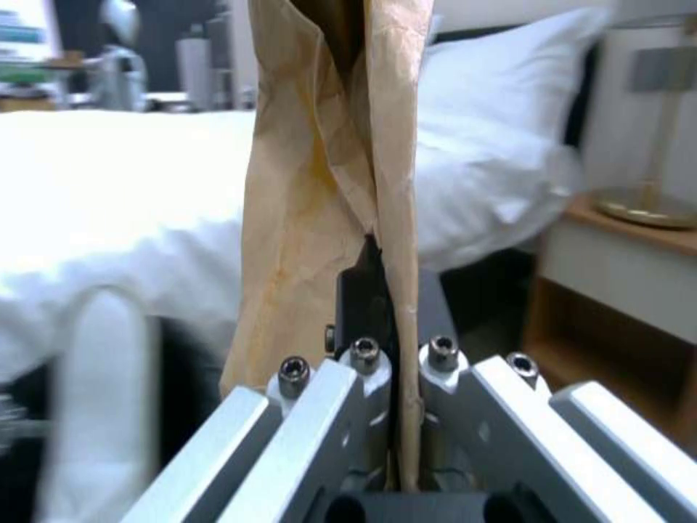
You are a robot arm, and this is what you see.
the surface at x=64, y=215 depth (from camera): 48.5 cm
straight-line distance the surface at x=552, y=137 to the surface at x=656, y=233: 40.0 cm
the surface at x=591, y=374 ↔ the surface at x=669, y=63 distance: 71.9 cm
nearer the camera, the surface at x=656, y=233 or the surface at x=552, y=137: The surface at x=656, y=233
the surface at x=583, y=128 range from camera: 121.4 cm
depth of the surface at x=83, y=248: 45.2 cm
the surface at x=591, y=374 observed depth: 104.2 cm
